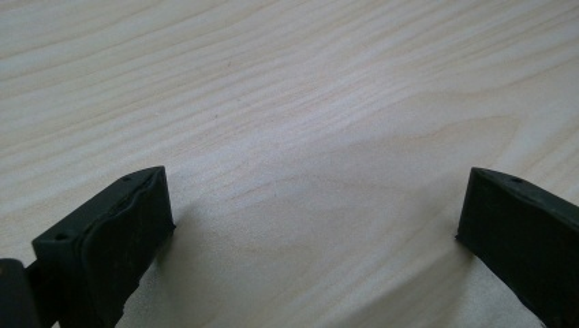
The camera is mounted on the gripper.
From the viewpoint of this photo, point (357,211) is 10.1cm away.
The range from the camera to point (135,198) is 7.1cm.
In this image, the depth of point (354,258) is roughly 9.5cm.
In camera coordinates, point (264,283) has a depth of 9.2cm.
The estimated depth of point (522,118) from the camera is 11.8cm.
